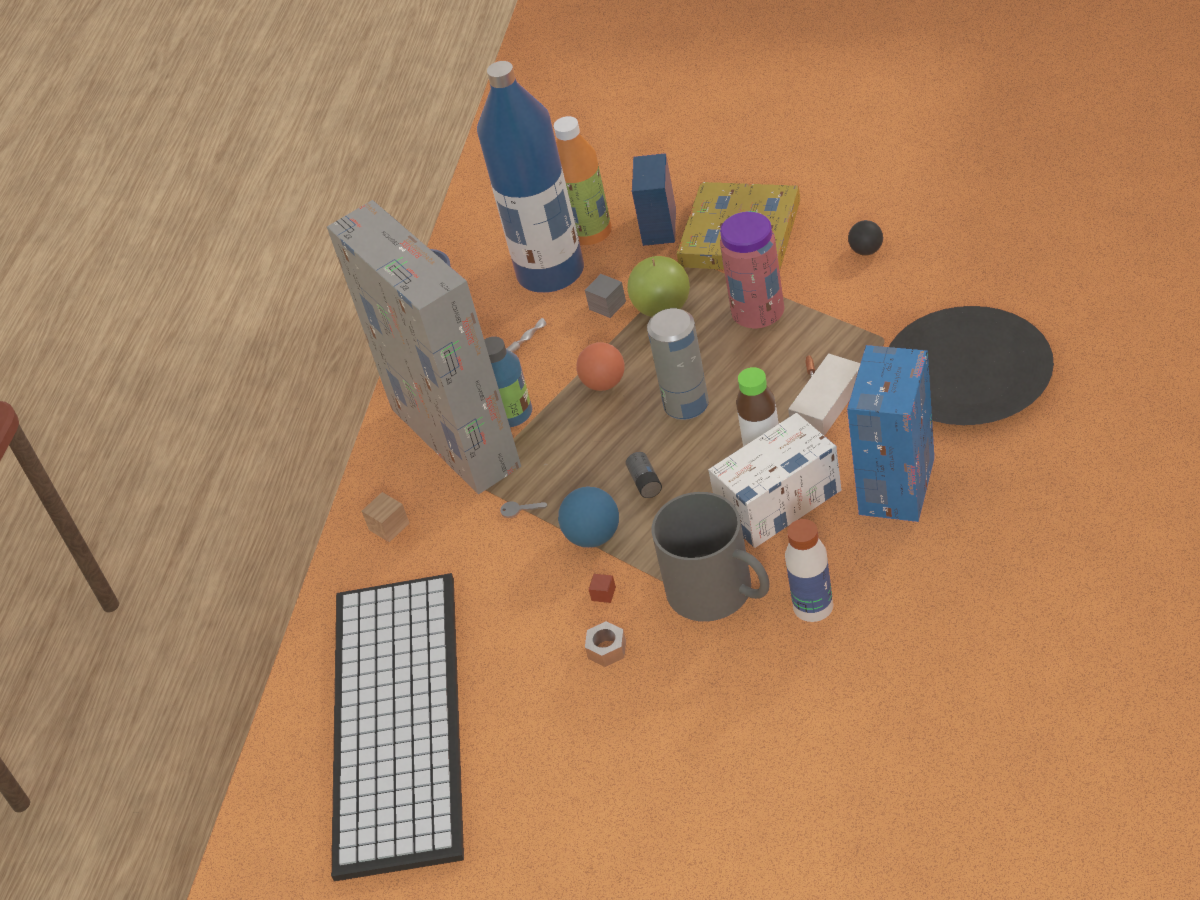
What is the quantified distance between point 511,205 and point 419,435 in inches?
11.80

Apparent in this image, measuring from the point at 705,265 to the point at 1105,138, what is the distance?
0.535 meters

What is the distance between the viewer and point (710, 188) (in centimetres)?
247.3

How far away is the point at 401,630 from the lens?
2075 millimetres

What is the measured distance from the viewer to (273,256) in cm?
372.2

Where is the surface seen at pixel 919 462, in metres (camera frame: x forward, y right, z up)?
(2.041, 0.336, -0.013)

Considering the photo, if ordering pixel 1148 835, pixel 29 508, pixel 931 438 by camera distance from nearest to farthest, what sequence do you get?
1. pixel 1148 835
2. pixel 931 438
3. pixel 29 508

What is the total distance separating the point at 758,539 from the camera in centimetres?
208.5

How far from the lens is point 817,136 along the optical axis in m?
2.548

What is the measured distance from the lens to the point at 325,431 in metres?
3.371

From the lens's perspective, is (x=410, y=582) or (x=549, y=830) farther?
(x=410, y=582)

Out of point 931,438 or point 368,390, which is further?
point 368,390

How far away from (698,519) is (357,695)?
1.320 ft

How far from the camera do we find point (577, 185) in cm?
240.6

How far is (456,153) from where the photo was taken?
3.844m

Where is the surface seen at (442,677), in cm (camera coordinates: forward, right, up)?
(202.3, -16.4, -23.7)

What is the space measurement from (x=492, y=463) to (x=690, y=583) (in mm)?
322
